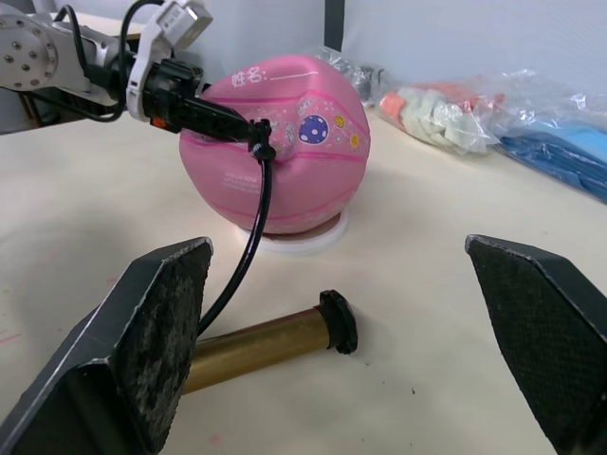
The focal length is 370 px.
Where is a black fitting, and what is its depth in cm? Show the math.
Pixel: (334, 307)
Edge pixels: (328, 290), (347, 353)
Apparent size = √((347 − 328)² + (353 − 290)²) = 66 px
Real size ≈ 4.5 cm
Depth = focal length × real size ÷ apparent size = 370 × 4.5 ÷ 66 = 25.2 cm
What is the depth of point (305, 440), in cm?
20.9
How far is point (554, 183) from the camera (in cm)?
48.2
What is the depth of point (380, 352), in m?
0.260
